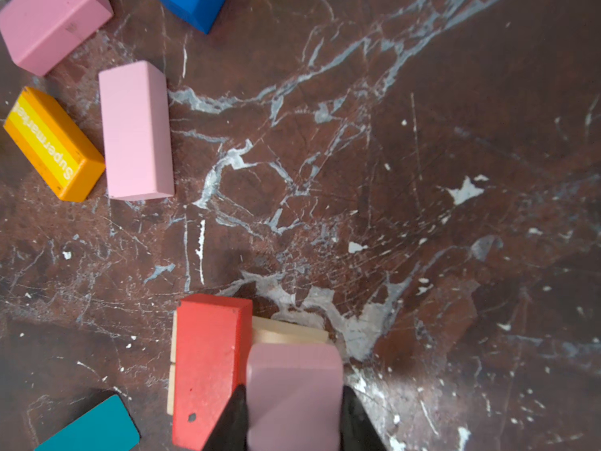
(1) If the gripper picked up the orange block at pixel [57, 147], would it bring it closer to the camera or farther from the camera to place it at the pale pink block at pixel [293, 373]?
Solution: closer
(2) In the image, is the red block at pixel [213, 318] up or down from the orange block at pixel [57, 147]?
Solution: down
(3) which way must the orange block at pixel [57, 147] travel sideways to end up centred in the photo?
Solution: right
